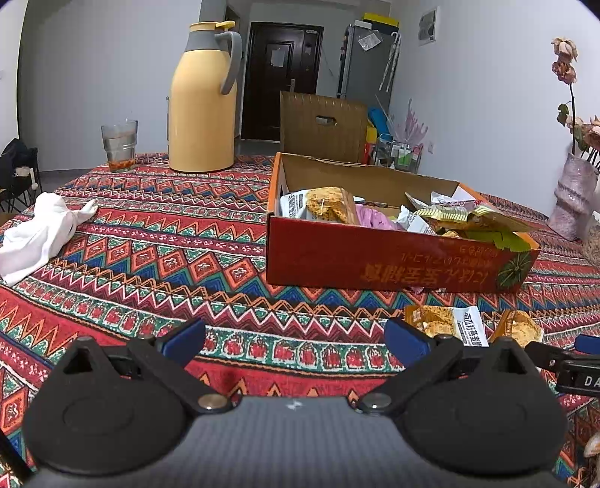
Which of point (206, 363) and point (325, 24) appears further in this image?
point (325, 24)

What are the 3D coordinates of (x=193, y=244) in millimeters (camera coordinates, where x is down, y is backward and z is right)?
(-7, -300, -114)

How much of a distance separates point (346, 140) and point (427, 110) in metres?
1.161

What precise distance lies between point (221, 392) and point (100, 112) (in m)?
3.337

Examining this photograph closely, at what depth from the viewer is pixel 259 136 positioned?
4.551 m

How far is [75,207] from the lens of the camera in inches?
13.78

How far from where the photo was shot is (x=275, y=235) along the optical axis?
229 millimetres

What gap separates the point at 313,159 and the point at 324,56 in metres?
4.570

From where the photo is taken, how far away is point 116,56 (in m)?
1.909

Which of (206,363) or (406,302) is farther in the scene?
(406,302)

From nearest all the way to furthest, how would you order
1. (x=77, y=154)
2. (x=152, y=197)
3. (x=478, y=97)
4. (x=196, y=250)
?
(x=196, y=250), (x=152, y=197), (x=478, y=97), (x=77, y=154)

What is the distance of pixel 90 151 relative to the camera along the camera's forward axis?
96.54 inches

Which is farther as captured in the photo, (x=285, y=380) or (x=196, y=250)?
(x=196, y=250)

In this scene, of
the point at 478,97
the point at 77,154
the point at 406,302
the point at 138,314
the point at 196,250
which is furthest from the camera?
the point at 77,154

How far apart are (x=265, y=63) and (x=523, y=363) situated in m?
4.967

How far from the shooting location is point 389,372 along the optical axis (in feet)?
0.611

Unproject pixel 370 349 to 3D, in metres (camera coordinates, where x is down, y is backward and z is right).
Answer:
(0.077, -0.204, 0.058)

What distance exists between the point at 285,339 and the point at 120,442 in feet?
0.569

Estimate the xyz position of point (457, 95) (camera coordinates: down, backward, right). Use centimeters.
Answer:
(-97.1, -133.7, 101.0)

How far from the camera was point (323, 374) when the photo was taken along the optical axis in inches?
7.14

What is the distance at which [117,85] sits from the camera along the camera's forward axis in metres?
2.093

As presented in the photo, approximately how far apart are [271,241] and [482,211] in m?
0.195

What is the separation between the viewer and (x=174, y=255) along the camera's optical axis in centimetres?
28.0
